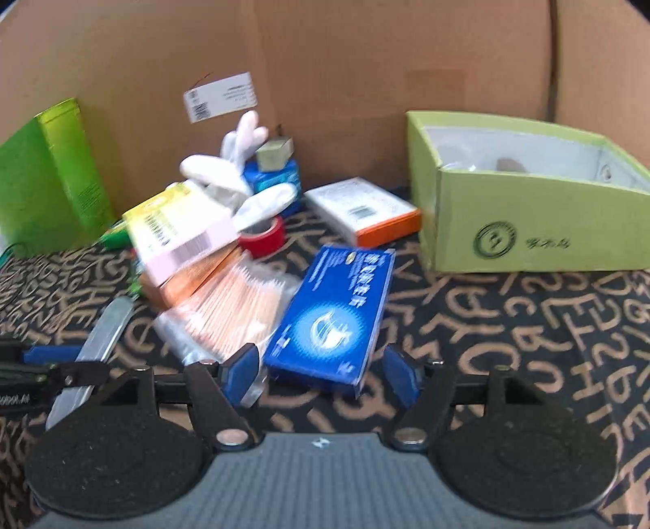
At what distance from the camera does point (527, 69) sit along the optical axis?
0.740 feet

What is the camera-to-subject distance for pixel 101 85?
0.829ft

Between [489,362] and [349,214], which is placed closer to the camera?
[489,362]

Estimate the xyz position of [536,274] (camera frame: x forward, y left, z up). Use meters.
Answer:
(0.207, -0.184, 0.000)

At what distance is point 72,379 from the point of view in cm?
12.8

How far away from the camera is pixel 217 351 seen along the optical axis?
172 mm

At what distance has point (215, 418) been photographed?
63 millimetres

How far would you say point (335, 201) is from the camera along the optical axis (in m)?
0.294

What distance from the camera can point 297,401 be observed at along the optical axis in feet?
0.526

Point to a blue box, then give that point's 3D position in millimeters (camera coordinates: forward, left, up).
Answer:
[333, 313], at (181, -9, -23)

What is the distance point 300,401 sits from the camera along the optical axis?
160mm

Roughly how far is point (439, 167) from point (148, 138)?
340 millimetres

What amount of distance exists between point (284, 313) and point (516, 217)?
0.578 ft

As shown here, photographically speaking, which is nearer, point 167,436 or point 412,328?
point 167,436

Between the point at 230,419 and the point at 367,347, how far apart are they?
0.356ft

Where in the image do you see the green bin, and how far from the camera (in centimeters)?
[524, 227], 18.0 centimeters

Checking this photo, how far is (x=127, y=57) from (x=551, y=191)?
442 millimetres

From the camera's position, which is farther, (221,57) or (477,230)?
(221,57)

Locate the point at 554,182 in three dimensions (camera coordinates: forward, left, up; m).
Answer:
(0.150, -0.158, 0.062)
